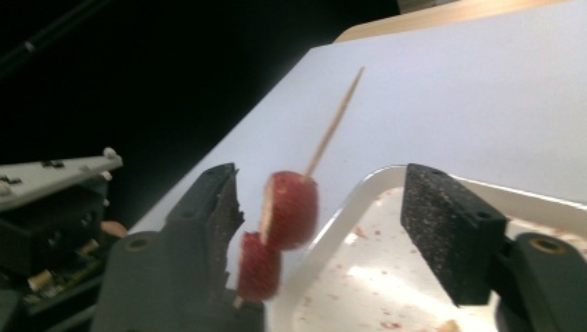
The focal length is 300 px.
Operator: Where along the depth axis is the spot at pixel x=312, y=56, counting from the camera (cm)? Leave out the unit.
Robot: 55
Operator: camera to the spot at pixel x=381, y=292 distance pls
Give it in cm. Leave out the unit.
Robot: 18
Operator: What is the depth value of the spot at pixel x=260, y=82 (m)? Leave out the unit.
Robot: 1.13
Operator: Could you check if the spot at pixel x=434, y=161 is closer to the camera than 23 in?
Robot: Yes
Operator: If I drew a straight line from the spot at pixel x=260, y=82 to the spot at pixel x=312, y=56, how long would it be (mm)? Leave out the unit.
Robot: 608
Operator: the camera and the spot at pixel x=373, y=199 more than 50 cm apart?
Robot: No
